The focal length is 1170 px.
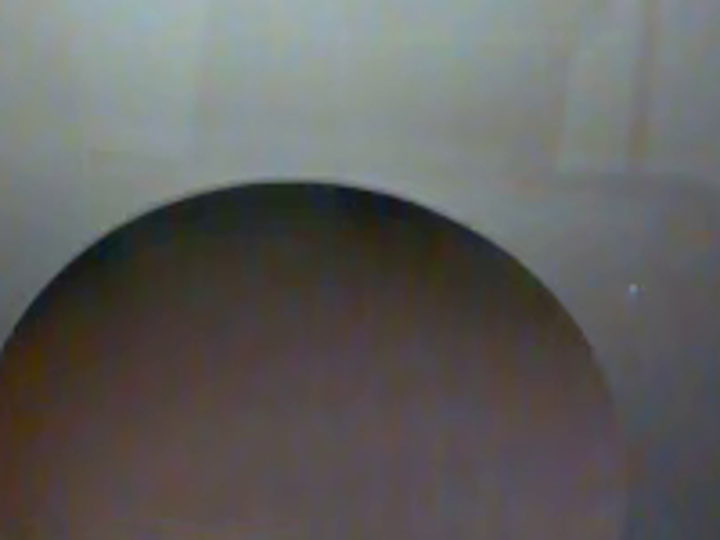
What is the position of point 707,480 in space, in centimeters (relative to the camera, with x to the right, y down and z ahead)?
(2.4, 1.5, 8.4)

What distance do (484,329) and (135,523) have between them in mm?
29

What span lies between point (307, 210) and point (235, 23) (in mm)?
13

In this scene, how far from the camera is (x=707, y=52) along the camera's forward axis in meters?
0.073

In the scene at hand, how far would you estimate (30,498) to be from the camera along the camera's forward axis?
0.084 m

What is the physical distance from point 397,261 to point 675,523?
1.12 inches

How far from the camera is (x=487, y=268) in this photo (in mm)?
78

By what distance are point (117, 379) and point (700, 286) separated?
40 mm

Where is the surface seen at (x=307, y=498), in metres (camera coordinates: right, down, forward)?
(-0.004, 0.017, 0.085)

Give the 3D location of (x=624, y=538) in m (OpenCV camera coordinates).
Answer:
(0.019, 0.019, 0.086)

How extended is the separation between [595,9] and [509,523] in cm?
3.7

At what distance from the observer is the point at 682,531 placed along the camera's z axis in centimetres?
8.6

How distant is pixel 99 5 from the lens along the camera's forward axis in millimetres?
71

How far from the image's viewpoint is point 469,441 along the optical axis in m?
0.083

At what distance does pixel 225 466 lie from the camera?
0.084 metres

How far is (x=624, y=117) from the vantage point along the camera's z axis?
0.245 feet

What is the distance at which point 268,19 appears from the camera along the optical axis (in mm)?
72

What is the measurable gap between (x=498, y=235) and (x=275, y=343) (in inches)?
0.66
